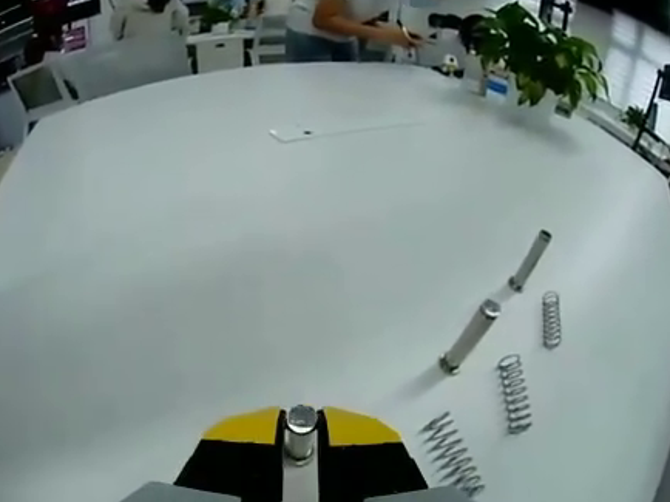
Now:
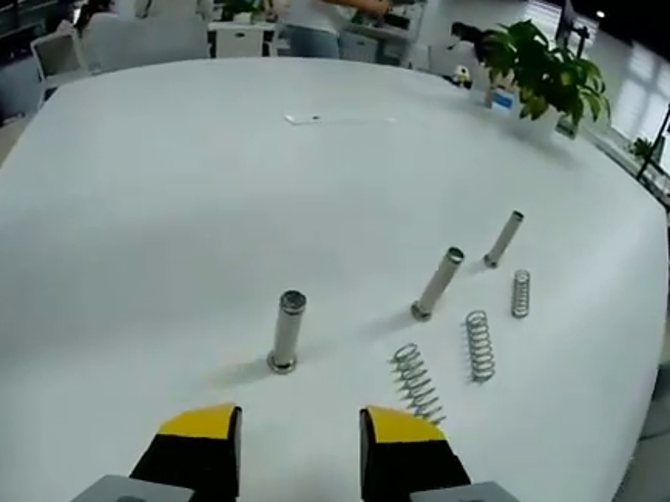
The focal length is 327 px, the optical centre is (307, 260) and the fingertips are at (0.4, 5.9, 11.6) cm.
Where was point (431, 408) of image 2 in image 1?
[468, 476]
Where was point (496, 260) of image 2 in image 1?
[522, 283]
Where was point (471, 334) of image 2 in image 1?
[505, 379]
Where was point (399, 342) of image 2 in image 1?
[430, 407]
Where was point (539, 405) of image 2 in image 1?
[575, 444]
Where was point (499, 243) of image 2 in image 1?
[525, 265]
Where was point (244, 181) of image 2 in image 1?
[239, 220]
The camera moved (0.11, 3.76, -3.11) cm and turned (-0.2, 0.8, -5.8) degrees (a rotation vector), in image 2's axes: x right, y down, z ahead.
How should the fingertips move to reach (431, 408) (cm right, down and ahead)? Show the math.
Same point in image 1: (468, 476)
Lens distortion: too large to triangulate
Estimated depth ≈ 17.0 cm
Right of the camera ≈ 7.3 cm
Down from the camera ≈ 8.8 cm
From the fingertips = (right, down, depth) - fingertips = (7.3, 8.8, 17.0) - (0.4, 5.9, 11.6) = (6.9, 2.9, 5.4) cm
Would closing now pinch that exact spot? no
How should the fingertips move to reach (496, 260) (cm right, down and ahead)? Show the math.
Same point in image 1: (522, 283)
Lens distortion: too large to triangulate
Estimated depth ≈ 26.9 cm
Right of the camera ≈ 17.6 cm
Down from the camera ≈ 0.0 cm
From the fingertips = (right, down, depth) - fingertips = (17.6, 0.0, 26.9) - (0.4, 5.9, 11.6) = (17.2, -5.9, 15.3) cm
Would closing now pinch that exact spot? no
